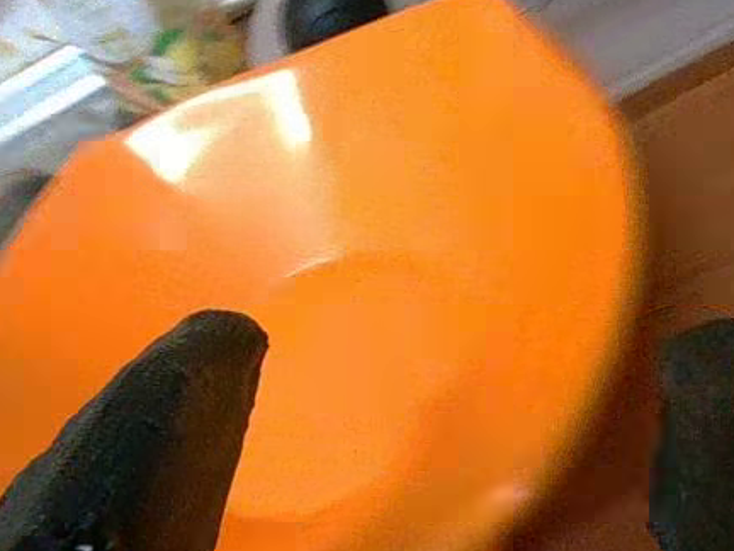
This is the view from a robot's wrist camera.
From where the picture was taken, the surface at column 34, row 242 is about 23 centimeters away.
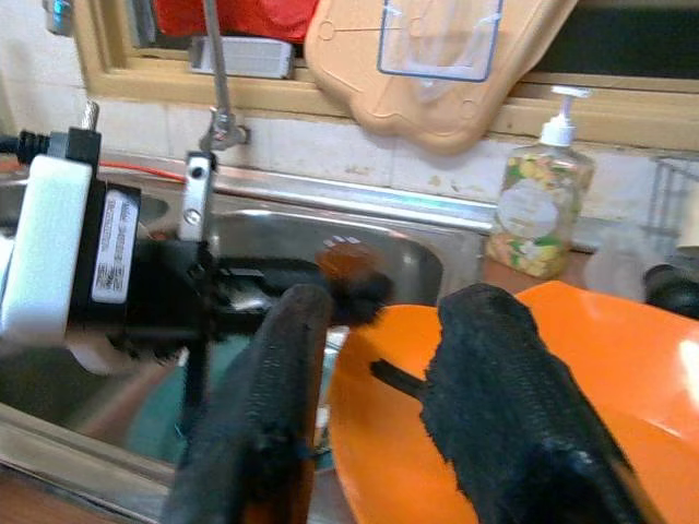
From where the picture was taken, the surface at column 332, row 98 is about 62 centimeters away.
